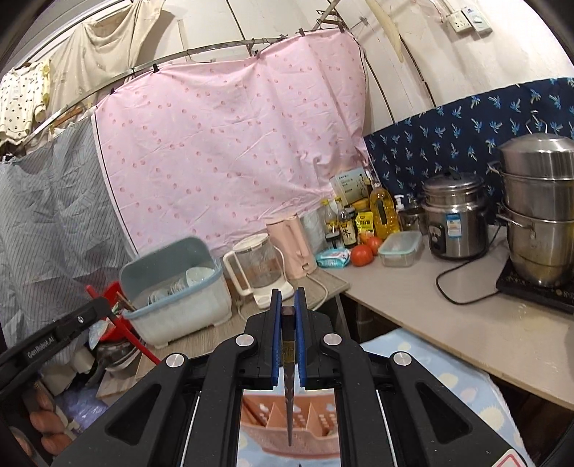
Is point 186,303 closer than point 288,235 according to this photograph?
Yes

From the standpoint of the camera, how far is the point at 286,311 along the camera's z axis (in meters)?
0.108

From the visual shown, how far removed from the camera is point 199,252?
827 mm

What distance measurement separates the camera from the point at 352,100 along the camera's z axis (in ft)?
3.351

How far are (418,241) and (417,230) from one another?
7.12 inches

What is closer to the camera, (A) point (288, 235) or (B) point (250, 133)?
(A) point (288, 235)

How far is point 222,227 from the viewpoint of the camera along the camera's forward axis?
940 millimetres

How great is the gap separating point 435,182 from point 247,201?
0.753m

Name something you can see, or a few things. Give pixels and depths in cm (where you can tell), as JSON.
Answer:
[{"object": "spotted cloth", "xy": [450, 382], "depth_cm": 28.4}, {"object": "dark patterned chopstick", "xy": [288, 367]}]

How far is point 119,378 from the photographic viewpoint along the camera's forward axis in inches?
23.09

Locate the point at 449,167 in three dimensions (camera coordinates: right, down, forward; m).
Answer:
(0.677, -0.282, 0.735)

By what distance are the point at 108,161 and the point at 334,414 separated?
1.135 m

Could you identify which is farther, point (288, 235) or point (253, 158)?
point (253, 158)

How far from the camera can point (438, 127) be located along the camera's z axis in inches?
27.08

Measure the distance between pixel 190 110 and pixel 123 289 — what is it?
0.784 m

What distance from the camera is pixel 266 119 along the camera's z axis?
3.186 feet

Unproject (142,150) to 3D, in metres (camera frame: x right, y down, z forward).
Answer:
(-0.610, -0.355, 0.764)

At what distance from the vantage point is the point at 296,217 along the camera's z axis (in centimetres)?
80.6
